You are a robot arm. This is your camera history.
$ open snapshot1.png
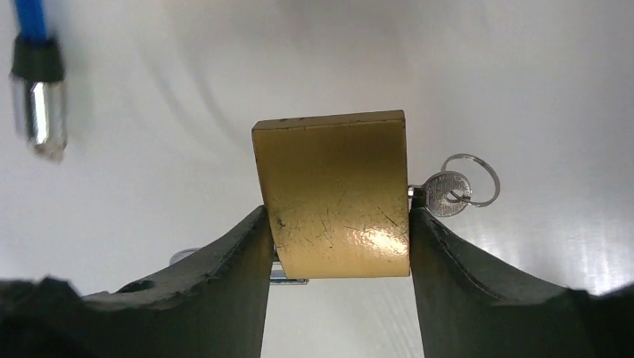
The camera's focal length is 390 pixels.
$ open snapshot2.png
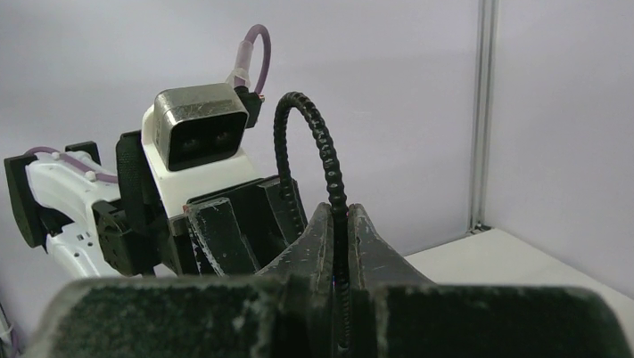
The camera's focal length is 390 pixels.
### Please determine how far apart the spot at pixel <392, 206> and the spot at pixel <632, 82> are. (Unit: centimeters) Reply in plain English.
The distance of the spot at pixel <392, 206> from the spot at pixel <632, 82> is about 52.9 cm.

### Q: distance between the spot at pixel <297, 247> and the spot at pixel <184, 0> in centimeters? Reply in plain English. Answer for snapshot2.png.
The distance of the spot at pixel <297, 247> from the spot at pixel <184, 0> is about 66.3 cm.

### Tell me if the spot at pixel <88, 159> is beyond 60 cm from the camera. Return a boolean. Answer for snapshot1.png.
False

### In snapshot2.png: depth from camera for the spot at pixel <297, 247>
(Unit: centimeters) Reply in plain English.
The camera is separated from the spot at pixel <297, 247> by 10.1 cm.

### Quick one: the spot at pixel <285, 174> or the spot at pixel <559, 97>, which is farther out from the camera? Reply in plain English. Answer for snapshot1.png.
Of the spot at pixel <559, 97> and the spot at pixel <285, 174>, the camera is farther from the spot at pixel <559, 97>.

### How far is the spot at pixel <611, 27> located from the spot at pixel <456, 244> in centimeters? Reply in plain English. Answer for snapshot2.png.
In the real scene, the spot at pixel <611, 27> and the spot at pixel <456, 244> are separated by 53.9 cm, point to point.

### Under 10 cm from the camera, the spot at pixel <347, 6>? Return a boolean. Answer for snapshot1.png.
False

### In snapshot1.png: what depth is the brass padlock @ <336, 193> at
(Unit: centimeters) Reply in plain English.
The distance from the camera to the brass padlock @ <336, 193> is 13.2 cm.

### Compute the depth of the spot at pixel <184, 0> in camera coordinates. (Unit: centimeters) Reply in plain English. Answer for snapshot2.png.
Relative to the camera, the spot at pixel <184, 0> sits at a depth of 64.3 cm.

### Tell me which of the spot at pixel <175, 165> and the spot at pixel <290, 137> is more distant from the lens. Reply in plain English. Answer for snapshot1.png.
Of the pair the spot at pixel <175, 165> and the spot at pixel <290, 137>, the one farther out is the spot at pixel <175, 165>.

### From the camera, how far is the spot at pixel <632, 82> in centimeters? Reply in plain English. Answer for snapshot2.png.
The distance between the lens and the spot at pixel <632, 82> is 60.7 cm.

